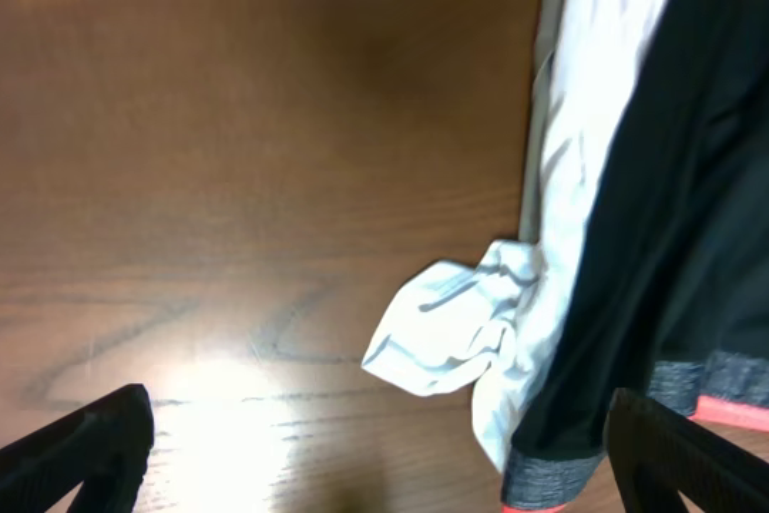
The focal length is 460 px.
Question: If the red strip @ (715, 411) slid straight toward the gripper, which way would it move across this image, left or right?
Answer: Left

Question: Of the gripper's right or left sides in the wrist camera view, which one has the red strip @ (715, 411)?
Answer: Right

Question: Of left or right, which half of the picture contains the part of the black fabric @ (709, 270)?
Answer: Right

